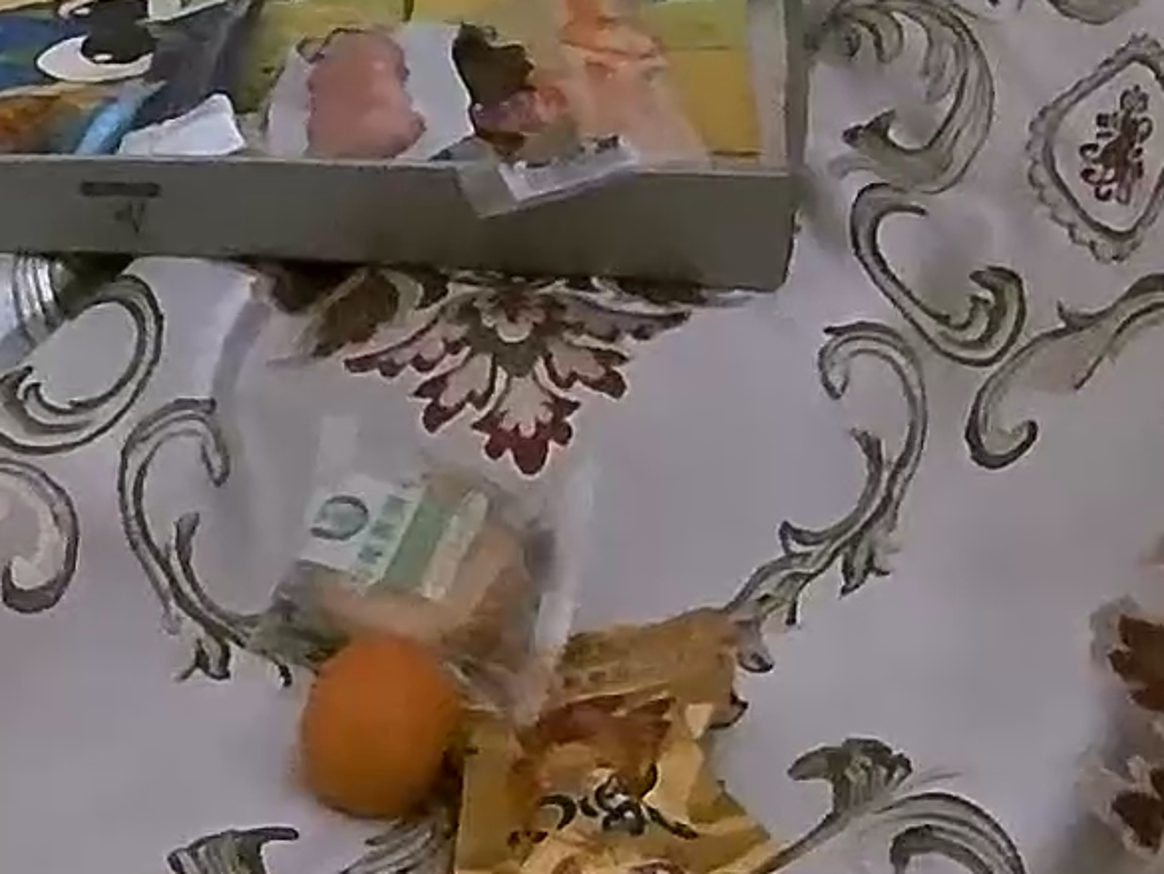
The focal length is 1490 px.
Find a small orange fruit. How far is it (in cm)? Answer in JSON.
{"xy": [383, 727], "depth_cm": 29.9}
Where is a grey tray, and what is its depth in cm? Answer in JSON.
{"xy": [227, 216], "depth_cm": 39.1}
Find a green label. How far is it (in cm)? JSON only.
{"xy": [420, 554], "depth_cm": 33.5}
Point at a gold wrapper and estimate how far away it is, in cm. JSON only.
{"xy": [599, 803], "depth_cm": 28.8}
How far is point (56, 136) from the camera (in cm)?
42.8
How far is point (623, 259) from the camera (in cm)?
39.1
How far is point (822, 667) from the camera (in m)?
0.325
